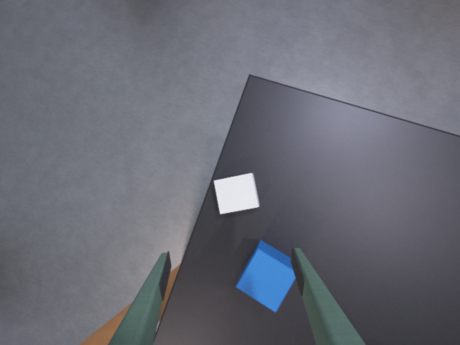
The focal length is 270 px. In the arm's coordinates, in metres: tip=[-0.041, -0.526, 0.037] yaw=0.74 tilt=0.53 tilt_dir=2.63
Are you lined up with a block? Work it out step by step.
Block: at (236, 193)
Where the gripper would land: (252, 224)
Offset right in the picture ~ -0.011 m
Offset up in the picture ~ 0.031 m
Picture right, in the arm's axes = (cos(yaw), sin(yaw)) = (cos(0.74), sin(0.74)) = (0.738, 0.674)
Picture up, in the arm's axes = (-sin(yaw), cos(yaw)) = (-0.674, 0.738)
Move = offset right * picture right + offset up * picture up = -0.011 * (0.738, 0.674) + 0.031 * (-0.674, 0.738) = (-0.029, 0.015) m
Target = tip + move = (-0.041, -0.526) + (-0.029, 0.015) = (-0.070, -0.511) m
Length of the move = sqrt((-0.029)**2 + 0.015**2) = 0.033 m
Lined up (within 0.02 m)? 0.033 >= 0.02, so no
